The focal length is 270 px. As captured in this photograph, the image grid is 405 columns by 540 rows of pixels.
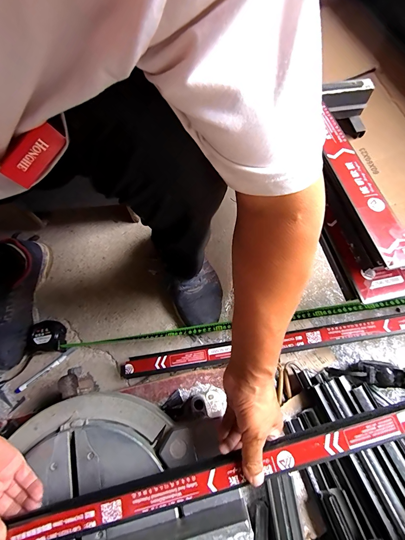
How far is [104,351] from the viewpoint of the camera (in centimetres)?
58.5

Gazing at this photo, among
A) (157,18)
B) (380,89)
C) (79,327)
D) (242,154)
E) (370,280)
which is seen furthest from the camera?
(380,89)

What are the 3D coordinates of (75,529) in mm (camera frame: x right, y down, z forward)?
(-158, 322, 339)

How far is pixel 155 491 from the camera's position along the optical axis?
0.350 metres

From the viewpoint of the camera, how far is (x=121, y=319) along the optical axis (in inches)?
24.09

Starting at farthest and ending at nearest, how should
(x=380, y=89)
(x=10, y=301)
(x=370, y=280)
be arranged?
(x=380, y=89)
(x=10, y=301)
(x=370, y=280)

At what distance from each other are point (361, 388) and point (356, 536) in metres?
0.212

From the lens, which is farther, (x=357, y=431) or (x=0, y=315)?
(x=0, y=315)

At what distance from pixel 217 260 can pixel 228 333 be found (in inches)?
6.94

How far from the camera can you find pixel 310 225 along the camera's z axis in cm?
25.1

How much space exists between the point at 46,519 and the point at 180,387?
0.251 meters

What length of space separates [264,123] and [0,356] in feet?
2.138

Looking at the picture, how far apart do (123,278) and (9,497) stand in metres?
0.411

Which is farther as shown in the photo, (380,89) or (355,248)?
(380,89)

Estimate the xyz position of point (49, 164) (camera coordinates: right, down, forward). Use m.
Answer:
(-0.128, -0.088, 0.228)

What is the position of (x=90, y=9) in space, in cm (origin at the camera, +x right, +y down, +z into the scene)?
(-5.0, -11.5, 12.0)

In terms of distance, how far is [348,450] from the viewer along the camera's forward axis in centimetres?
35.8

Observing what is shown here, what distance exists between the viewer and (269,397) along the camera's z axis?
34.5cm

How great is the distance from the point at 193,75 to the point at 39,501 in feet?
1.707

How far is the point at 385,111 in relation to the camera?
805mm

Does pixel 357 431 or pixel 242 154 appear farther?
pixel 357 431

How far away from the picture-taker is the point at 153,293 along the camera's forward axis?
63.5cm

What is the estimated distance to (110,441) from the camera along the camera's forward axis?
1.408ft
